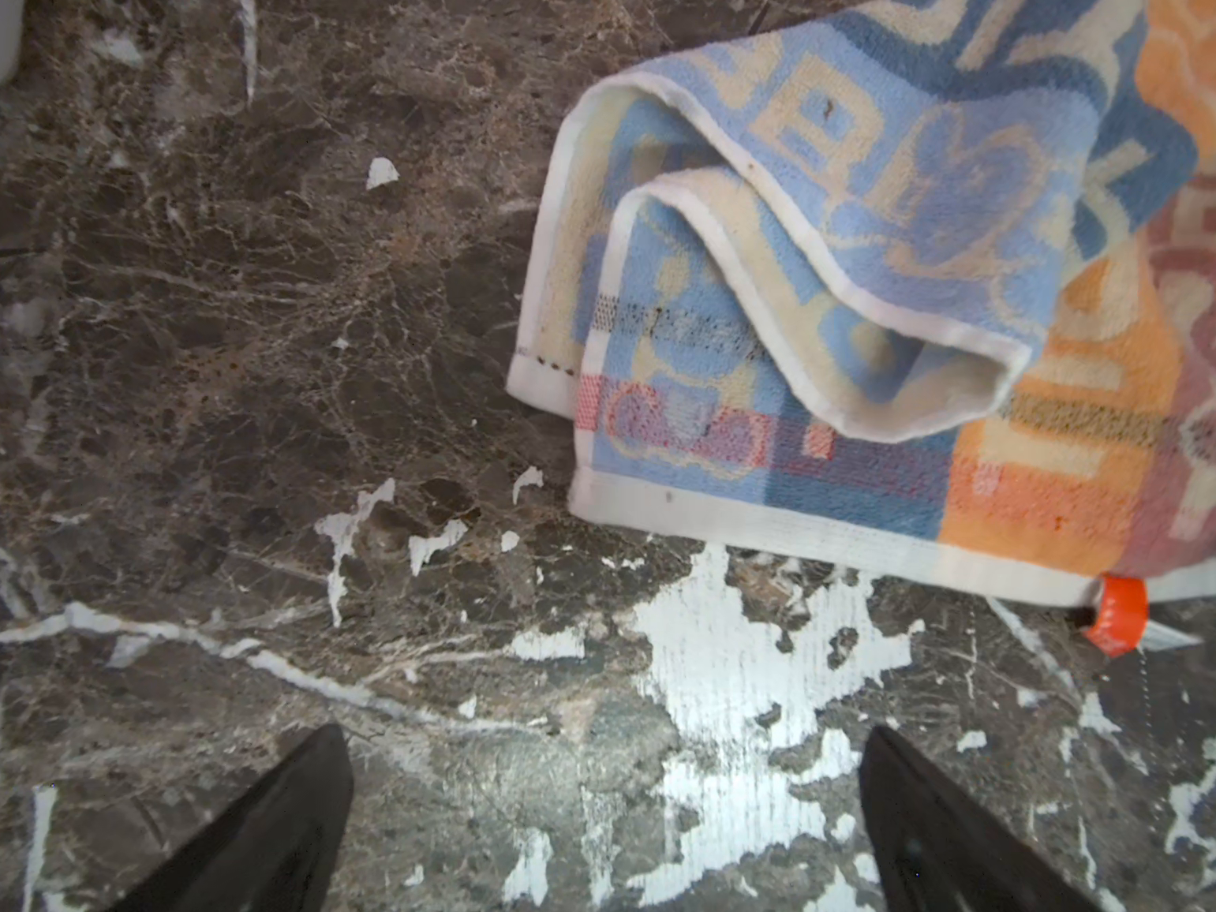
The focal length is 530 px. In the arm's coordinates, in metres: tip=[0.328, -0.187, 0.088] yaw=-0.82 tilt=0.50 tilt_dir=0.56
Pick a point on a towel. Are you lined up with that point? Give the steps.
Towel: at (911, 334)
Spot straight below the gripper: (567, 628)
Offset right in the picture ≈ 0.098 m
Offset up in the picture ≈ 0.085 m
Picture right, in the arm's axes = (cos(yaw), sin(yaw)) = (cos(-0.82), sin(-0.82)) = (0.682, -0.731)
Picture up, in the arm's axes = (-sin(yaw), cos(yaw)) = (0.731, 0.682)
Move = offset right × picture right + offset up × picture up = 0.098 × (0.682, -0.731) + 0.085 × (0.731, 0.682) = (0.129, -0.014) m
Goal = tip + move = (0.328, -0.187) + (0.129, -0.014) = (0.457, -0.201) m
Distance to move = √(0.129² + (-0.014)²) = 0.130 m
Lined up (within 0.02 m)? 0.130 ≥ 0.02, so no
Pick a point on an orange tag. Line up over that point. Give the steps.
Orange tag: at (1121, 620)
Spot straight below the gripper: (567, 628)
Offset right in the picture ≈ 0.180 m
Offset up in the picture ≈ 0.003 m
Picture right, in the arm's axes = (cos(yaw), sin(yaw)) = (cos(-0.82), sin(-0.82)) = (0.682, -0.731)
Picture up, in the arm's axes = (-sin(yaw), cos(yaw)) = (0.731, 0.682)
Move = offset right × picture right + offset up × picture up = 0.180 × (0.682, -0.731) + 0.003 × (0.731, 0.682) = (0.125, -0.130) m
Goal = tip + move = (0.328, -0.187) + (0.125, -0.130) = (0.453, -0.317) m
Distance to move = √(0.125² + (-0.130)²) = 0.180 m
Lined up before the move (within 0.02 m)? 0.180 ≥ 0.02, so no
